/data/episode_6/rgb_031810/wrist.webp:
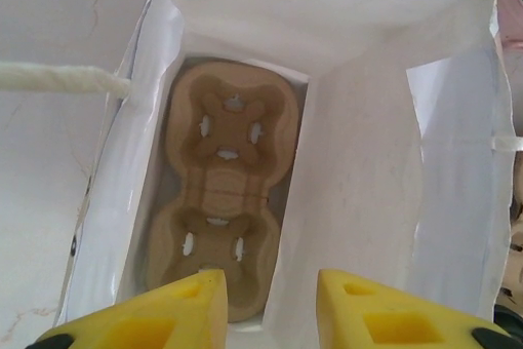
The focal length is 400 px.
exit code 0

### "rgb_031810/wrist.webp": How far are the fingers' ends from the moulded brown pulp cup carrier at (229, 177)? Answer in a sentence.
The moulded brown pulp cup carrier at (229, 177) lies roughly 242 mm from the fingertips.

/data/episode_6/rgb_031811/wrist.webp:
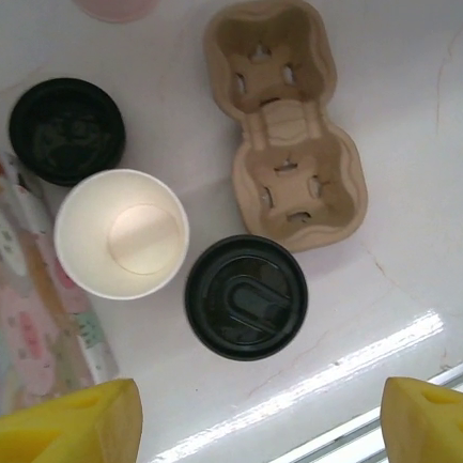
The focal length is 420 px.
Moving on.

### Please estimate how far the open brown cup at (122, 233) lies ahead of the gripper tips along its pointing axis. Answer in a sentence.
Along the tool axis, the open brown cup at (122, 233) sits beyond the tool tip by 262 mm.

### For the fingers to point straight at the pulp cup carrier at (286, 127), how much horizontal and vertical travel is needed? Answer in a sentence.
The end effector points straight at the pulp cup carrier at (286, 127) after shifting 23 mm right and 8 mm up.

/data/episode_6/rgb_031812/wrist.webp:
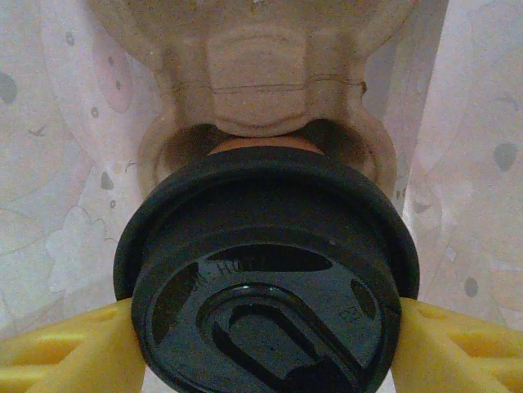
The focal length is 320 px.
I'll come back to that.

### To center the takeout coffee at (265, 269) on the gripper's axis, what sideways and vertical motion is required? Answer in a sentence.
For a straight-on approach to the takeout coffee at (265, 269), shift the end effector 1 mm left and 27 mm up.

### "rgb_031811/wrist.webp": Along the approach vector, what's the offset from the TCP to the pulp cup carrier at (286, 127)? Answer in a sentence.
The approach depth from the fingertips to the pulp cup carrier at (286, 127) is about 283 mm.

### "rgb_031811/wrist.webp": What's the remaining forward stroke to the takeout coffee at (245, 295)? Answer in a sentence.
Measured along the approach axis, the fingertips are short of the takeout coffee at (245, 295) by 172 mm.

